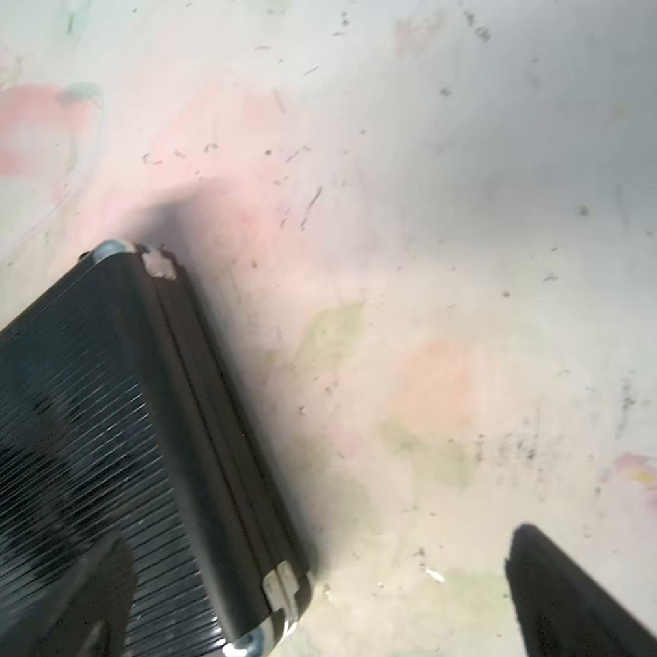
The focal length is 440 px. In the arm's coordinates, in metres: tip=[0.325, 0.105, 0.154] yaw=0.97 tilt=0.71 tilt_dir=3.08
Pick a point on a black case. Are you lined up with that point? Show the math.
Black case: at (84, 433)
Where the gripper would land if it went straight down: (417, 432)
Offset right in the picture ≈ -0.160 m
Offset up in the picture ≈ -0.003 m
Picture right, in the arm's axes = (cos(yaw), sin(yaw)) = (cos(0.97), sin(0.97)) = (0.565, 0.825)
Picture up, in the arm's axes = (-sin(yaw), cos(yaw)) = (-0.825, 0.565)
Move = offset right × picture right + offset up × picture up = -0.160 × (0.565, 0.825) + (-0.003) × (-0.825, 0.565) = (-0.088, -0.134) m
Goal = tip + move = (0.325, 0.105) + (-0.088, -0.134) = (0.237, -0.029) m
Length of the move = √((-0.088)² + (-0.134)²) = 0.160 m
Lined up (within 0.02 m)? 0.160 ≥ 0.02, so no
